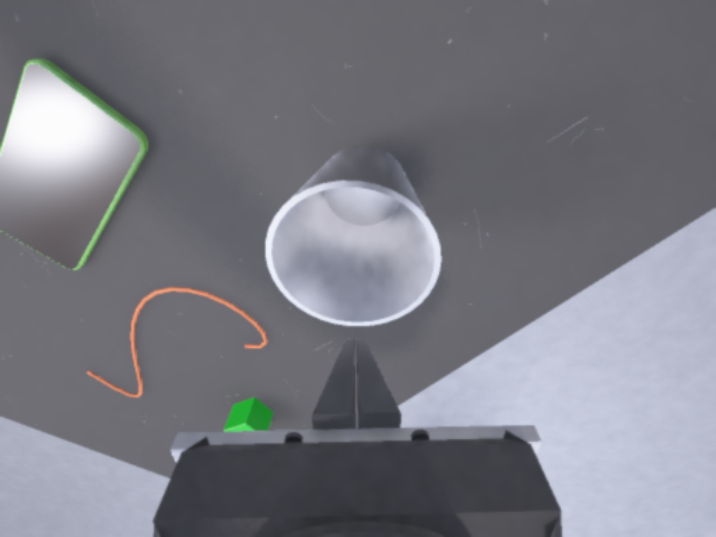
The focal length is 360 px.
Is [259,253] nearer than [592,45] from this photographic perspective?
No

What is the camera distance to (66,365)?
15.93 inches

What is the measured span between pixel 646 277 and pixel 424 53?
1153 mm

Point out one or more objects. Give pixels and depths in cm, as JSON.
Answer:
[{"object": "cup", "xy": [354, 242], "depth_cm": 25.3}, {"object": "cube", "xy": [249, 416], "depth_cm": 39.5}, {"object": "phone", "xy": [63, 164], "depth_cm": 25.1}]

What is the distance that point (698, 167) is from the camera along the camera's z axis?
0.752 ft

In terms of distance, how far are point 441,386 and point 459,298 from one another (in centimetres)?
119.0

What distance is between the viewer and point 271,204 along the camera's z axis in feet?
0.877

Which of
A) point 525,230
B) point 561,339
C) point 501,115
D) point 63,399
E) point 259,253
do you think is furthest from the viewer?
point 561,339

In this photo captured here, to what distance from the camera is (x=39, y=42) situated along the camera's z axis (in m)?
0.215

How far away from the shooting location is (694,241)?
3.136ft

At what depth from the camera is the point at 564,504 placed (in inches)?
74.26

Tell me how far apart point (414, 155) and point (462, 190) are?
0.138 feet

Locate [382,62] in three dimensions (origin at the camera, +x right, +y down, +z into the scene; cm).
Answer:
(1.4, -11.9, 20.8)

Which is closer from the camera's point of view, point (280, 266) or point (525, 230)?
point (280, 266)

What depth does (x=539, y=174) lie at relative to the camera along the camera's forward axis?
0.239 meters

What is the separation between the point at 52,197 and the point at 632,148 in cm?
40.1

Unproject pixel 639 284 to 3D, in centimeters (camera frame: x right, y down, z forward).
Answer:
(81.7, 4.7, 104.9)

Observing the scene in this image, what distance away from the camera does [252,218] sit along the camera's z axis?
0.276 m
